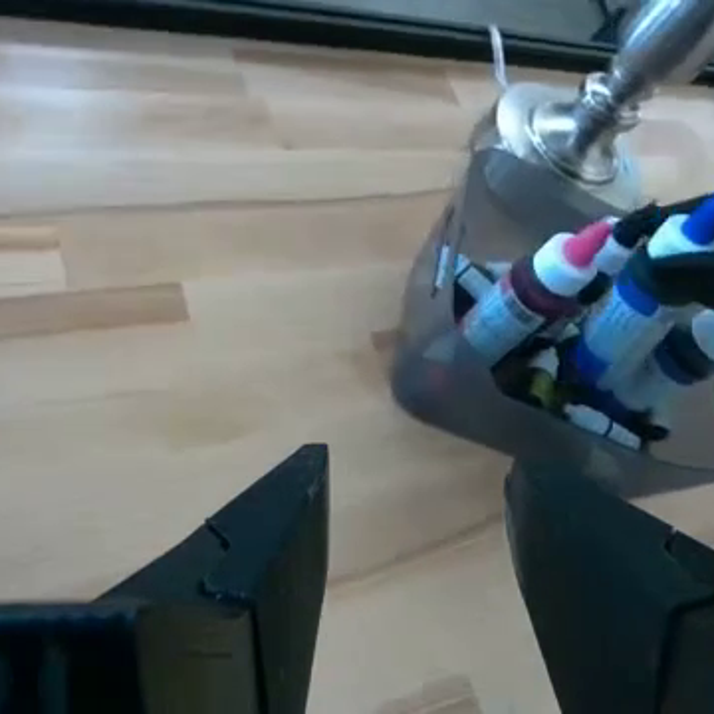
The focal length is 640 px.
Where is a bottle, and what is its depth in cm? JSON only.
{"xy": [528, 300], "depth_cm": 31.2}
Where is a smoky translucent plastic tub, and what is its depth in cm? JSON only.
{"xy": [449, 395], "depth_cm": 32.2}
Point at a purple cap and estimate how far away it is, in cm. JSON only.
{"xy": [709, 217], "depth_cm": 26.4}
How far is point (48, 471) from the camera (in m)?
0.268
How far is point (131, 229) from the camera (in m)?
0.334
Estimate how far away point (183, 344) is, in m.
0.316
